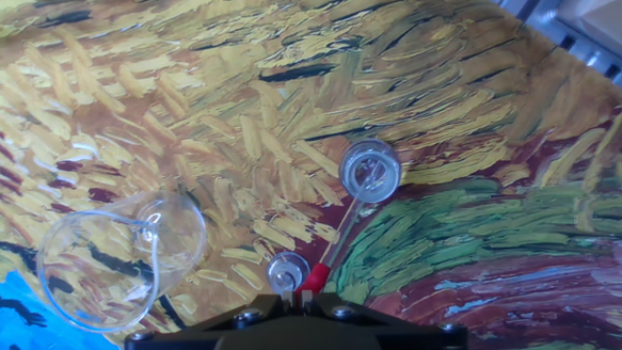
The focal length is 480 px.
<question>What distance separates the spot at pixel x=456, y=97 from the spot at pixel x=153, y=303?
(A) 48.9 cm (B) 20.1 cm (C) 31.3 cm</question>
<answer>C</answer>
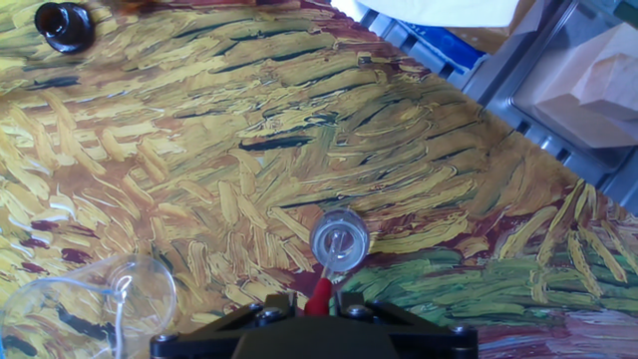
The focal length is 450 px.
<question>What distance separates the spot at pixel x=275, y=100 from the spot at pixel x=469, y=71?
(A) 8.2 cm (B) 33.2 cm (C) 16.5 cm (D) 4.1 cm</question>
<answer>C</answer>
